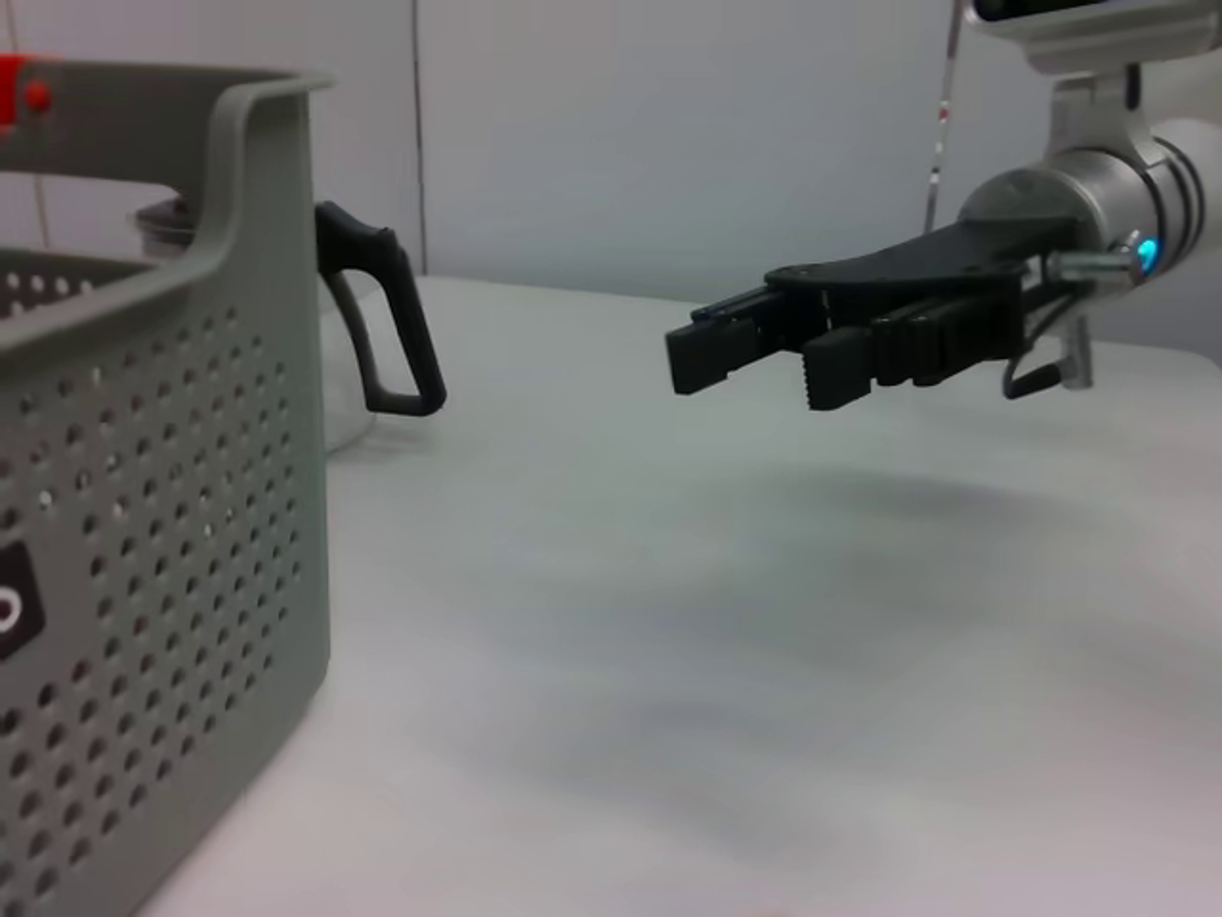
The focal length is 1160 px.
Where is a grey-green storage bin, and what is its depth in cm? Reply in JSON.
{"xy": [163, 524], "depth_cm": 27.3}
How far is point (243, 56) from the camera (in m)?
0.716
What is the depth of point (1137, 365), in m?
0.746
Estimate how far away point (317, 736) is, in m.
0.365
